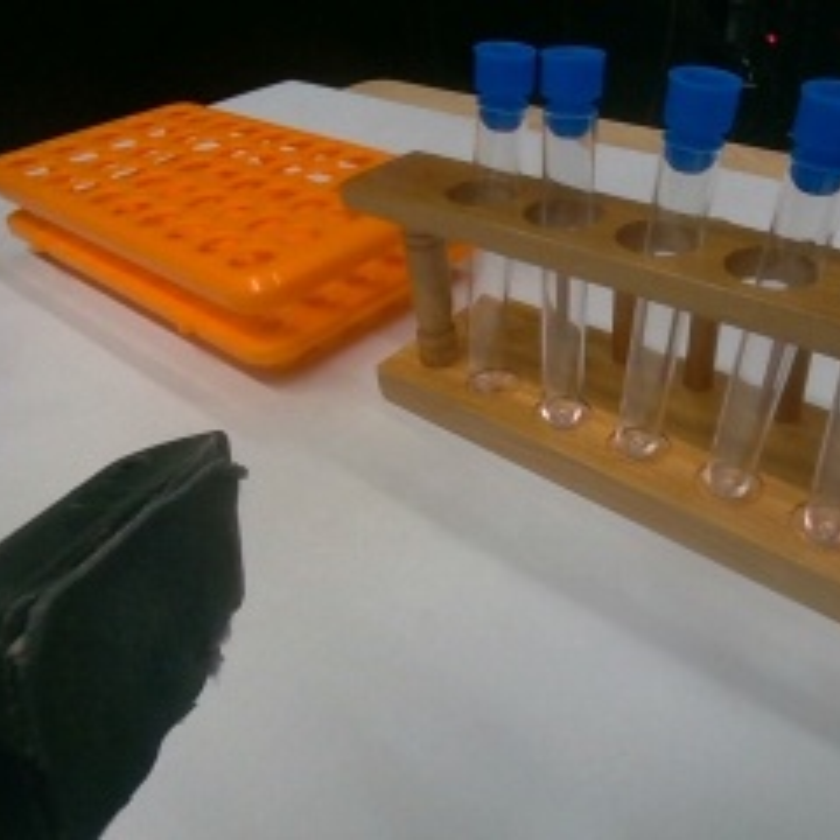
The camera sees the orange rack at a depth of 34 centimetres.
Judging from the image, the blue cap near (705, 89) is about 2 centimetres long.
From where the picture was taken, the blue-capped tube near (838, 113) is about 15 centimetres away.
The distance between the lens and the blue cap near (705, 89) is 16 centimetres.
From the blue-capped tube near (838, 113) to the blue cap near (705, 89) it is 3 centimetres.
